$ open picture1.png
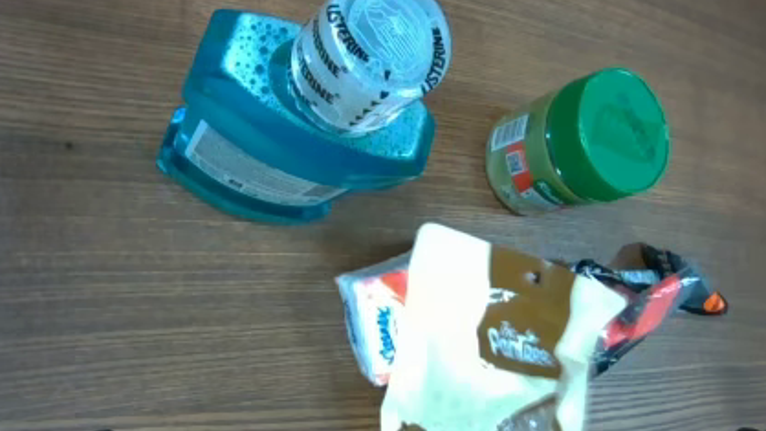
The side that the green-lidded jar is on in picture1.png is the right.
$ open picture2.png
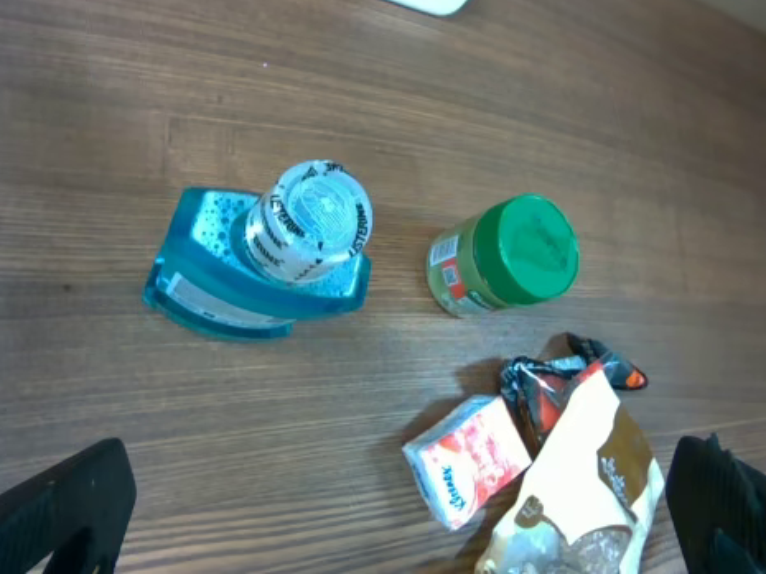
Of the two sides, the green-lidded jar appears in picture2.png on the right.
